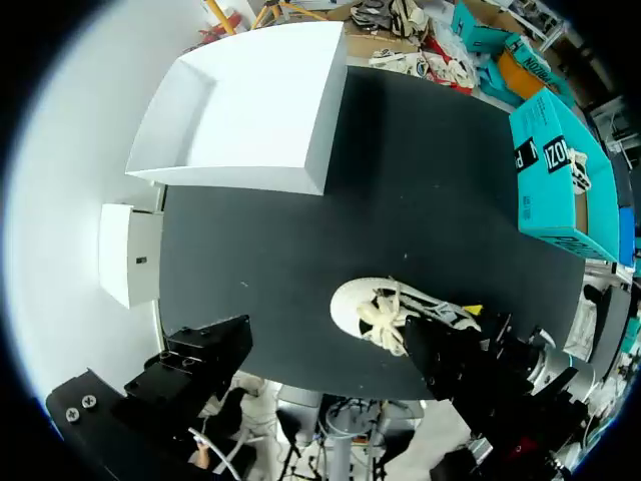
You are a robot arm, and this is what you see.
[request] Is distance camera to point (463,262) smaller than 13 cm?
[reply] No.
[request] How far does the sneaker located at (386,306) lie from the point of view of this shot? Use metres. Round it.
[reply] Approx. 0.27 m.
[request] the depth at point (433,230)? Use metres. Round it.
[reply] Approx. 0.32 m.
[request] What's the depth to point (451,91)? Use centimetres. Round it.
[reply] Approx. 30 cm.
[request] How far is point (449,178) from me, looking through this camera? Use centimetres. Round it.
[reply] Approx. 32 cm.
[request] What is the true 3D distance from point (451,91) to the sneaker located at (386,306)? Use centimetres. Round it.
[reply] Approx. 46 cm.
